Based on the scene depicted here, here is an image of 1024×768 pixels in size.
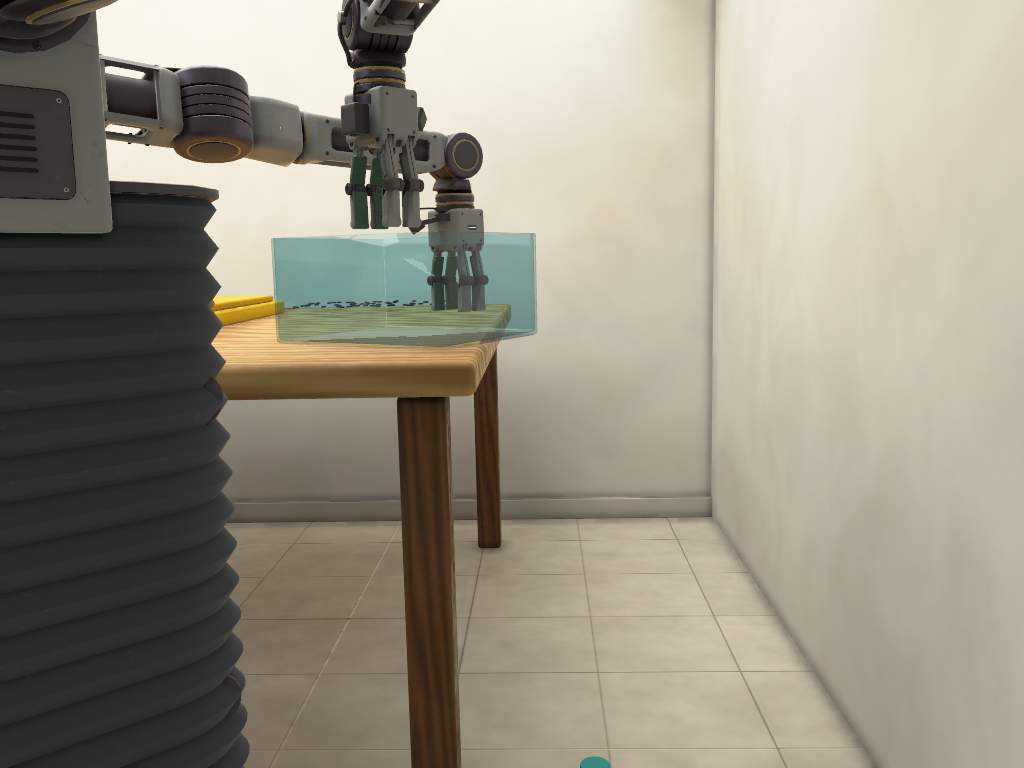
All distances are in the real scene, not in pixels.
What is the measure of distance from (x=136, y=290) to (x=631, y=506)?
2429mm

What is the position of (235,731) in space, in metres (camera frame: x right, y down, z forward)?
(-0.269, 0.339, 0.879)

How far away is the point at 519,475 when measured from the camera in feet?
9.98

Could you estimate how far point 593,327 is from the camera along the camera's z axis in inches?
116.73

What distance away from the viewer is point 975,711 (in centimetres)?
118.0

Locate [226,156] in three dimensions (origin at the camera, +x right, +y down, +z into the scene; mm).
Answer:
(-383, -305, 1211)

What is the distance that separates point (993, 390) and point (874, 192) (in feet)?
1.66

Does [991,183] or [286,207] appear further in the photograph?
[286,207]

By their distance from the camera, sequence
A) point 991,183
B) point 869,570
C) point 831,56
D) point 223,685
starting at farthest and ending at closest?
point 831,56
point 869,570
point 991,183
point 223,685

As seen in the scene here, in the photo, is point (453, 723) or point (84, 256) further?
point (453, 723)

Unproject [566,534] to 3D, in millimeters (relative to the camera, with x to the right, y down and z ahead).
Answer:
(174, 479, 2873)

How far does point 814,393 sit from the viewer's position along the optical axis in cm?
185.7

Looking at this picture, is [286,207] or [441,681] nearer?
[441,681]

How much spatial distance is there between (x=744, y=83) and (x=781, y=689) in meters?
1.56

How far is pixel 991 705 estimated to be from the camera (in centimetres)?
113.7

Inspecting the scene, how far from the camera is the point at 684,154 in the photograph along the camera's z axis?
2878mm

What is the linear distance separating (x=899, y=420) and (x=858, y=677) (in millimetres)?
514

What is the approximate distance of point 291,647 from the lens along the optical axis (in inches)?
81.79

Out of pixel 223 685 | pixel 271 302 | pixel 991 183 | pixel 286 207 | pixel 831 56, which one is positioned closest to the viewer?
pixel 223 685

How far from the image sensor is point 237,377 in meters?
1.24

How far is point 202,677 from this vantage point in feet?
2.73

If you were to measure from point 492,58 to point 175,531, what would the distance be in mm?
2372

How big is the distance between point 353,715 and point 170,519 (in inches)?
43.06
